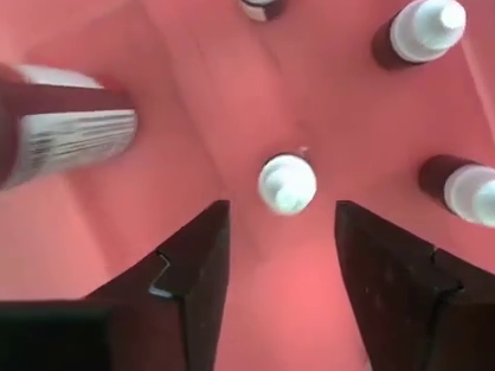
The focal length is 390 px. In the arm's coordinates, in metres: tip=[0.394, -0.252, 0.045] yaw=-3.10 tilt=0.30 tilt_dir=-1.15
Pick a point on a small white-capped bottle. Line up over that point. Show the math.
Small white-capped bottle: at (287, 183)
Going straight down, the gripper lands at: (291, 217)
Error right in the picture ≈ -0.002 m
Error up in the picture ≈ 0.010 m
Picture right, in the arm's axes = (cos(yaw), sin(yaw)) = (cos(-3.10), sin(-3.10)) = (-0.999, -0.042)
Picture up, in the arm's axes = (-sin(yaw), cos(yaw)) = (0.042, -0.999)
Move = error right * picture right + error up * picture up = -0.002 * (-0.999, -0.042) + 0.010 * (0.042, -0.999) = (0.002, -0.010) m
New position = tip + move = (0.394, -0.252) + (0.002, -0.010) = (0.396, -0.262) m
Distance to move = sqrt(0.002^2 + (-0.010)^2) = 0.010 m
Already lined up (within 0.02 m)? 0.010 < 0.02, so yes
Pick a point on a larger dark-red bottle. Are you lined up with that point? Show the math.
Larger dark-red bottle: at (7, 139)
Going straight down, the gripper lands at: (291, 217)
Error right in the picture ≈ -0.062 m
Error up in the picture ≈ 0.024 m
Picture right, in the arm's axes = (cos(yaw), sin(yaw)) = (cos(-3.10), sin(-3.10)) = (-0.999, -0.042)
Picture up, in the arm's axes = (-sin(yaw), cos(yaw)) = (0.042, -0.999)
Move = error right * picture right + error up * picture up = -0.062 * (-0.999, -0.042) + 0.024 * (0.042, -0.999) = (0.063, -0.021) m
New position = tip + move = (0.394, -0.252) + (0.063, -0.021) = (0.457, -0.273) m
Distance to move = sqrt(0.063^2 + (-0.021)^2) = 0.066 m
Lined up (within 0.02 m)? 0.066 >= 0.02, so no
